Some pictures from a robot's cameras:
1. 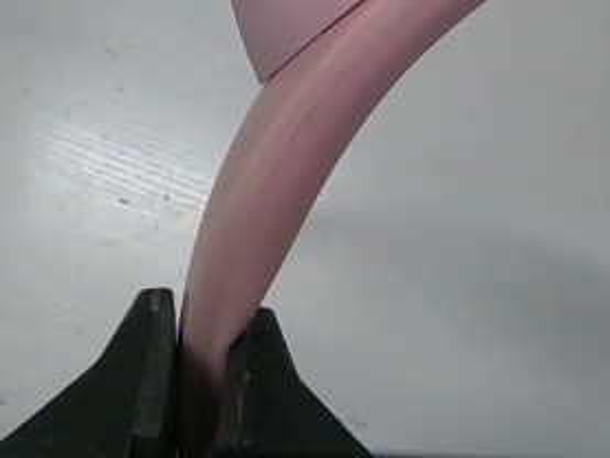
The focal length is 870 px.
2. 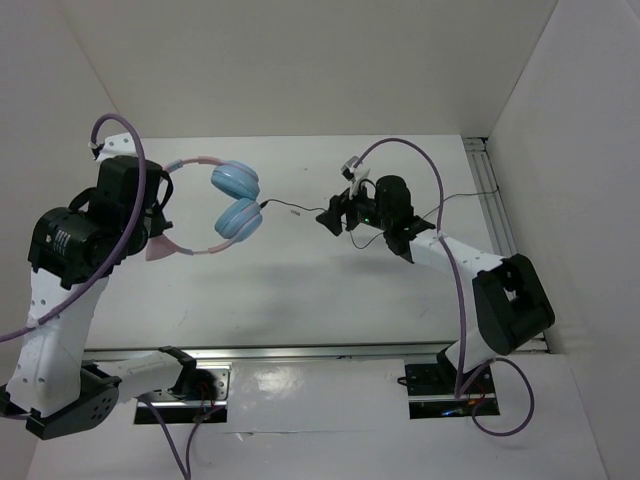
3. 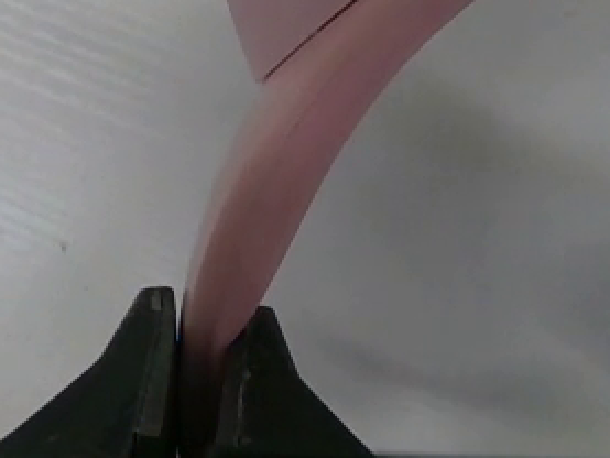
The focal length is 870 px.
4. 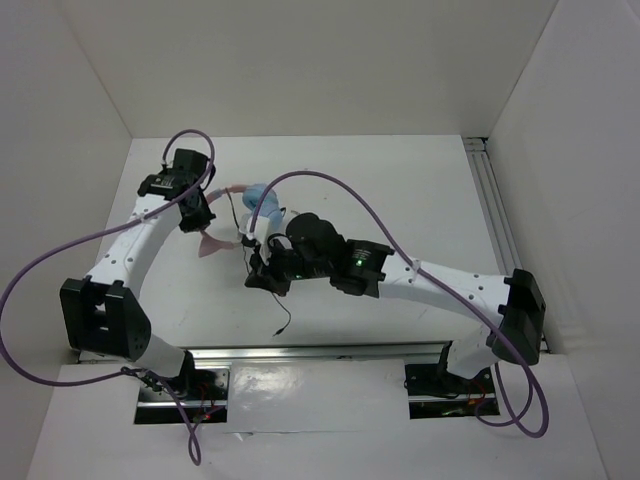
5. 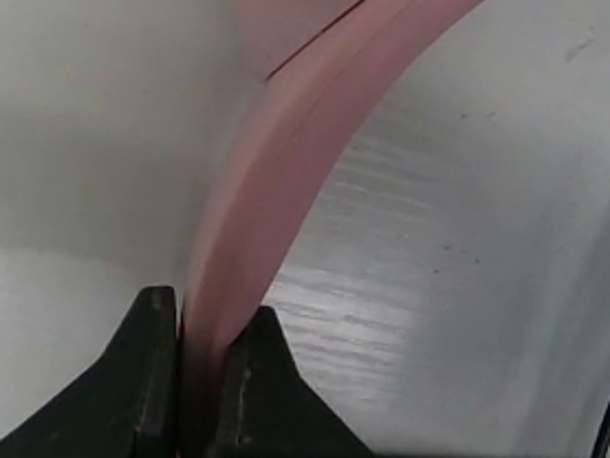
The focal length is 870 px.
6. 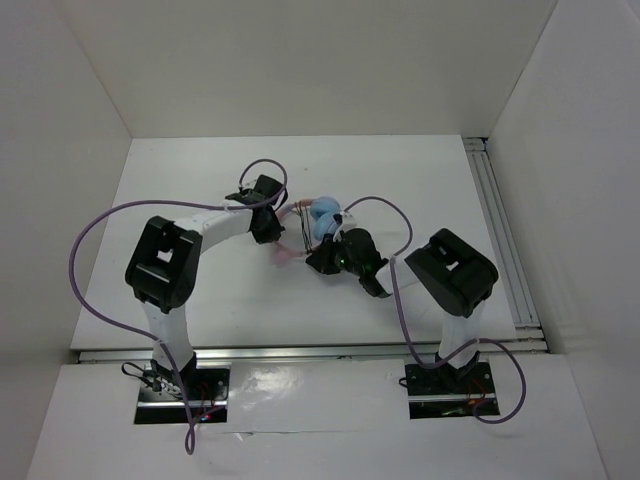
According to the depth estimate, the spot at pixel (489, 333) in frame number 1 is 20 inches from the camera.
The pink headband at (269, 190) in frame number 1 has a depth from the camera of 5 inches.
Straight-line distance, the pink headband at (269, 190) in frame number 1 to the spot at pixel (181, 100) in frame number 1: 16 inches.
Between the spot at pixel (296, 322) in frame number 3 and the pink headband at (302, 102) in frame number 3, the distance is 8 inches.
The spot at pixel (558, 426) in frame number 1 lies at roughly 20 inches from the camera.
